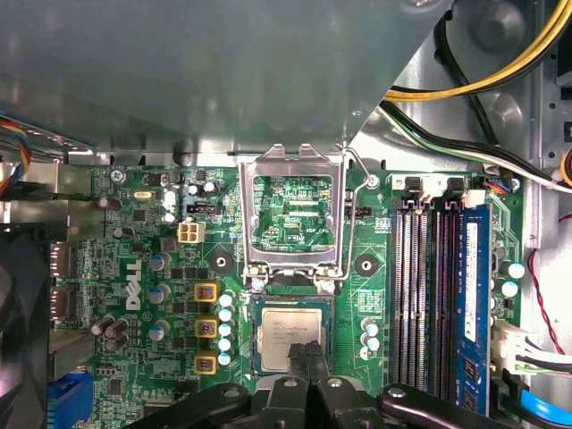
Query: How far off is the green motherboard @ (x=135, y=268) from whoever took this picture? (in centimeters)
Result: 18.6 centimeters
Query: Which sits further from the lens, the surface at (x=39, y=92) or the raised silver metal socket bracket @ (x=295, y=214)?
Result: The raised silver metal socket bracket @ (x=295, y=214)
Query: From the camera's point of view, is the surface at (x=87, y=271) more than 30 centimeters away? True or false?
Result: False
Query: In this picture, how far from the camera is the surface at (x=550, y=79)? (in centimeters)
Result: 18.6 centimeters
